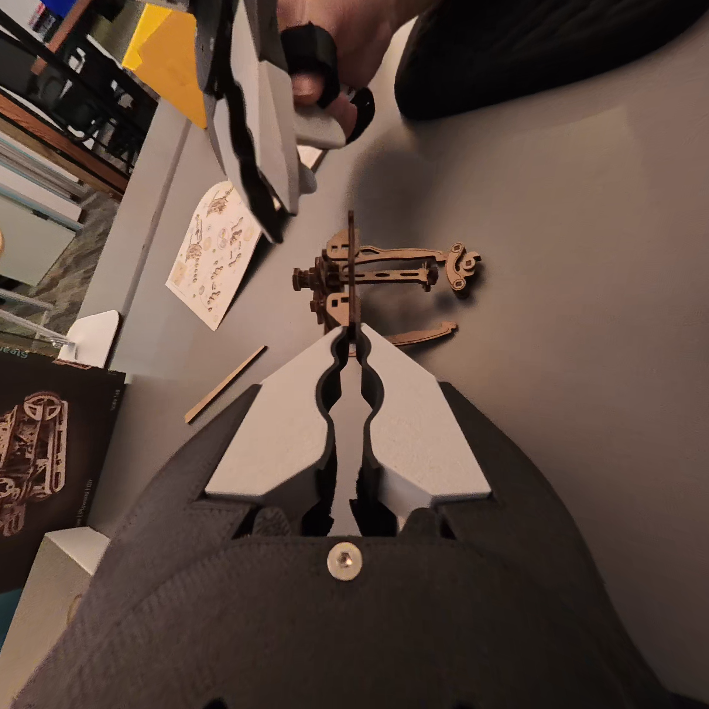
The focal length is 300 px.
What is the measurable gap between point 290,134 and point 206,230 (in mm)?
231

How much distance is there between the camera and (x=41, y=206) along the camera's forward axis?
9.458 feet

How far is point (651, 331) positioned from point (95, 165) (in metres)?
2.670

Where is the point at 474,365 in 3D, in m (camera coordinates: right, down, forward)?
(0.066, 0.006, 0.163)

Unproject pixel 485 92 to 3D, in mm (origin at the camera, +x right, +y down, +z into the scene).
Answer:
(88, -177, 201)

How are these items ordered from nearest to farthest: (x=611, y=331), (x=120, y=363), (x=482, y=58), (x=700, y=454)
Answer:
(x=700, y=454)
(x=611, y=331)
(x=482, y=58)
(x=120, y=363)

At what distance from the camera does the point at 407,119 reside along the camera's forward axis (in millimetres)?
244

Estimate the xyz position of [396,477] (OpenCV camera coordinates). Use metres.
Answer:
(0.010, 0.028, 0.068)

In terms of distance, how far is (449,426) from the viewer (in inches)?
3.17

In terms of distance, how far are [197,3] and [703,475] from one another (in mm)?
353

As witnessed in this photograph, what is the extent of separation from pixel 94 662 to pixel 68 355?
0.548 m

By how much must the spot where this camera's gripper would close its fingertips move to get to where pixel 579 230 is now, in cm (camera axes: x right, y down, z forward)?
(11.9, -5.1, 0.3)

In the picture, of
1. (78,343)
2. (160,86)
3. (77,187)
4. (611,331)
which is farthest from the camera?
(77,187)

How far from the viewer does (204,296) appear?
1.023ft

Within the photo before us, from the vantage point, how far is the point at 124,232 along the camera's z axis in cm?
49.3

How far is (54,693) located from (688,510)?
7.05 inches

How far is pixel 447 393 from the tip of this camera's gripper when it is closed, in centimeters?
7.3

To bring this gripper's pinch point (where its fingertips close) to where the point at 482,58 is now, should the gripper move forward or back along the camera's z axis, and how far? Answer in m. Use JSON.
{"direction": "forward", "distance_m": 0.044}

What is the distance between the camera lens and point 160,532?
0.058 m

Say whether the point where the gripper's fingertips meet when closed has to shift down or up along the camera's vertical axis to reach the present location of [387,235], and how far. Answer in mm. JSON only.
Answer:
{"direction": "up", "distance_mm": 73}

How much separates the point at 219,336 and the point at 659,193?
0.315 meters

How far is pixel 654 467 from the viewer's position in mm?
118

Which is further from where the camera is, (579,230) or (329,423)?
(579,230)

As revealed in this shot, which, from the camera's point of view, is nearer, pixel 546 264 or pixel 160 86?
pixel 546 264

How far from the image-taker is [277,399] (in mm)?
90

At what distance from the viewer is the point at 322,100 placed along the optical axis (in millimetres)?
173

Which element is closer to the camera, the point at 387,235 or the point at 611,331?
the point at 611,331
